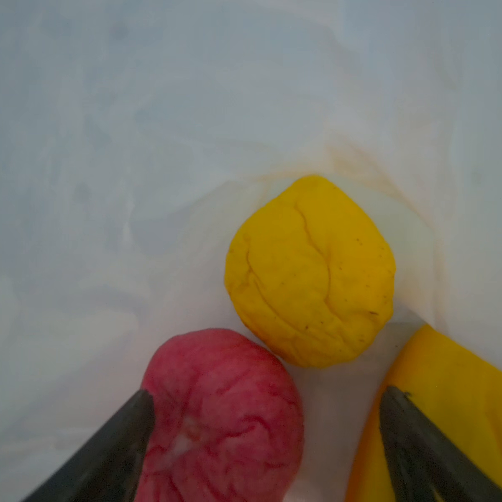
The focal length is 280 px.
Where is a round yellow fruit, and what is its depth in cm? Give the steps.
Position in the image: (311, 269)
Endpoints: (251, 215), (374, 338)
Size in the image = sqrt((374 - 251)**2 + (338 - 215)**2) = 174 px
True size ~ 6.5 cm
Depth = focal length * true size / size in the image = 280 * 6.5 / 174 = 10.5 cm
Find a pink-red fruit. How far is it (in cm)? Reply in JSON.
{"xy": [223, 413], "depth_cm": 9.4}
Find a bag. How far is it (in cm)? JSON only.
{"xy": [59, 174], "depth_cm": 24.0}
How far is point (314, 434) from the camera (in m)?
0.14
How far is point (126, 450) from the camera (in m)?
0.08
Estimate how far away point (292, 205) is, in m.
0.12
